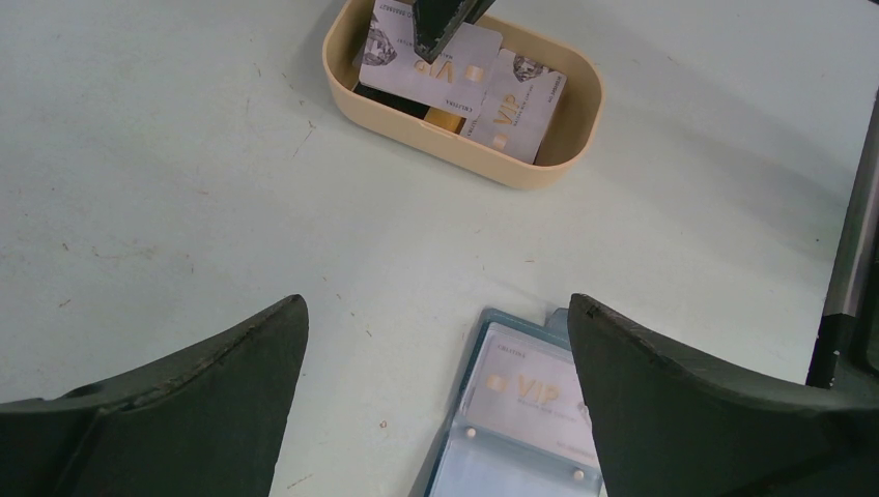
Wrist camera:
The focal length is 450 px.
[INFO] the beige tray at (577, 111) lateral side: right
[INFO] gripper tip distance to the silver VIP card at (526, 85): 228 millimetres
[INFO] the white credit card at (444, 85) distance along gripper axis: 199 millimetres
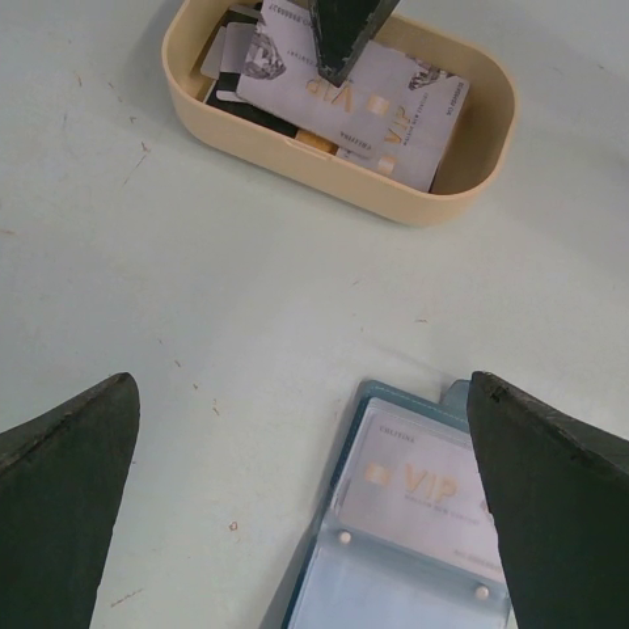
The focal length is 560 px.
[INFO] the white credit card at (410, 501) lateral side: right
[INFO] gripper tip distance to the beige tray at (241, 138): 185 millimetres
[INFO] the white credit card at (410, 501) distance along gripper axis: 22 millimetres
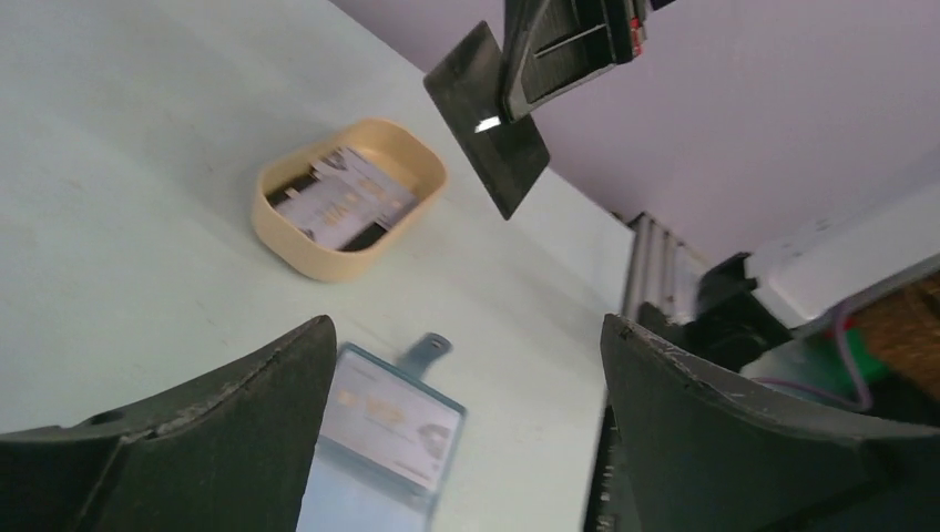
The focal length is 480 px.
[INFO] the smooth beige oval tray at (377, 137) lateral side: left
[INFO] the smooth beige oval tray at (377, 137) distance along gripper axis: 316 millimetres
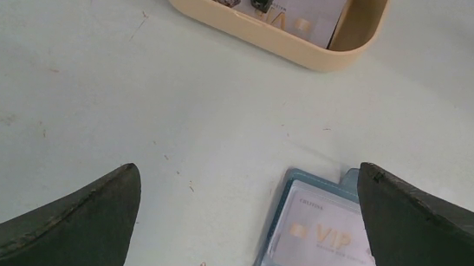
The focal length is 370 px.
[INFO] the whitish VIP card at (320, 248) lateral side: right
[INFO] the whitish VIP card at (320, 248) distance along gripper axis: 22 millimetres
